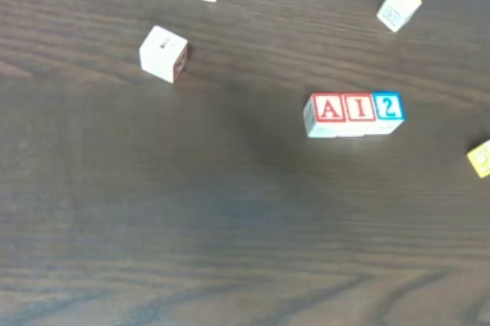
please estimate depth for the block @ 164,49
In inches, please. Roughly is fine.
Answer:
14in
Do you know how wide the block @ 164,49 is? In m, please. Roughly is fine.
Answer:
0.04m
